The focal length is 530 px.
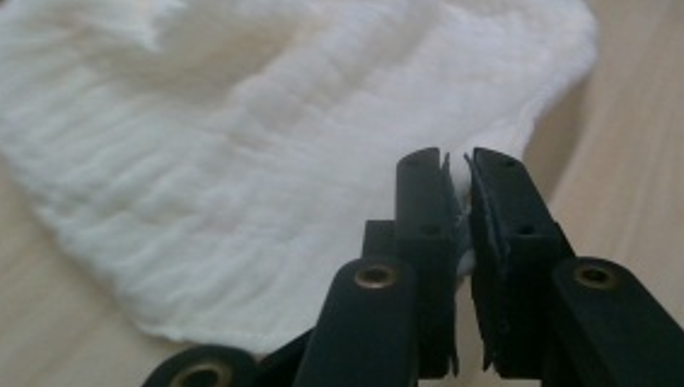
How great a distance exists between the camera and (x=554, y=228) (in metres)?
0.077

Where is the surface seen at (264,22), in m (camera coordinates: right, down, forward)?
(-0.027, -0.061, 0.187)

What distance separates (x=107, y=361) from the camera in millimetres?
138

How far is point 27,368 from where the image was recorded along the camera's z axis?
0.138 metres

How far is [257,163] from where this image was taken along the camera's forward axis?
157 mm

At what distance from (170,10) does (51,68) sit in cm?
4.1

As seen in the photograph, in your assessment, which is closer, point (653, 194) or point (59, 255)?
point (59, 255)

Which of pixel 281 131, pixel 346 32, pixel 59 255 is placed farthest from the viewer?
pixel 346 32

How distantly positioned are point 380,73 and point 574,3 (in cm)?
9.7

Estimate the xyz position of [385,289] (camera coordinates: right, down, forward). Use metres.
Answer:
(0.006, 0.013, 0.071)

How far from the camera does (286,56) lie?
183 mm

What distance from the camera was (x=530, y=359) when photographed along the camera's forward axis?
78 mm

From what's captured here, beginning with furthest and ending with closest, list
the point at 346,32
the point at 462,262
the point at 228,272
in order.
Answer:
the point at 346,32, the point at 228,272, the point at 462,262

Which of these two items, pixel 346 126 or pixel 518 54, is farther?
pixel 518 54

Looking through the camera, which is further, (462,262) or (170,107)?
(170,107)

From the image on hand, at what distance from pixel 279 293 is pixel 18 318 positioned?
71 mm

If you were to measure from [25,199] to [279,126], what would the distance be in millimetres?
72

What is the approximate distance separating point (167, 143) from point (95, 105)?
0.104ft

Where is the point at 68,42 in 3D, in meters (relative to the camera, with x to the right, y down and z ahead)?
(-0.088, -0.050, 0.178)

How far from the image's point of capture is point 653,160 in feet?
0.587

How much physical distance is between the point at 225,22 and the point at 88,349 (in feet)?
0.353

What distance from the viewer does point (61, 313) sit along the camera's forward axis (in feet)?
0.476

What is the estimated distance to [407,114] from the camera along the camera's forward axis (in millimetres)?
175
